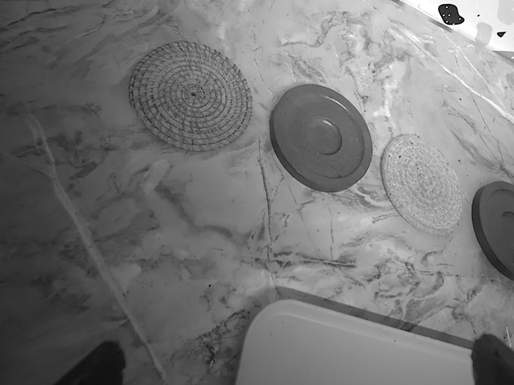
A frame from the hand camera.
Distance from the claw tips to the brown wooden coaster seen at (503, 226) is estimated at 39.2 cm.
